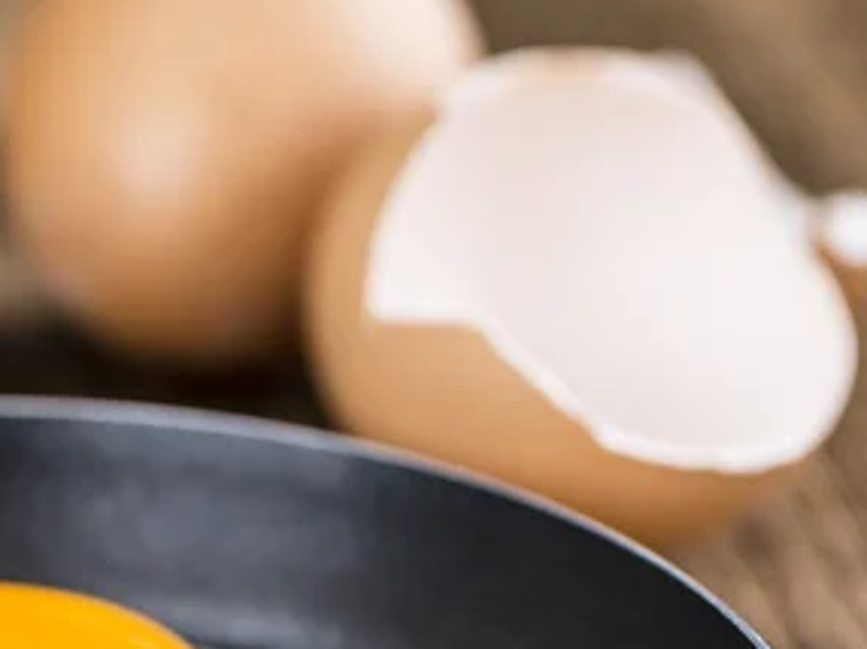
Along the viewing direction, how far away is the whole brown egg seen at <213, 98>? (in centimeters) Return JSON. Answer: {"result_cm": 35.1}
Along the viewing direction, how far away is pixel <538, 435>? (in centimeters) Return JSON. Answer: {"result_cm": 31.8}
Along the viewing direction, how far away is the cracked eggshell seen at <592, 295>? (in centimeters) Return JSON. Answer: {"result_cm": 33.3}
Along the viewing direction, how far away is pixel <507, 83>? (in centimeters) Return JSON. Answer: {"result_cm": 33.8}
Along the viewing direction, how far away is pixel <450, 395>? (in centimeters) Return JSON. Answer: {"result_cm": 32.2}
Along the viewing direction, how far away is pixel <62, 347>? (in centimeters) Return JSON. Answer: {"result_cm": 38.4}
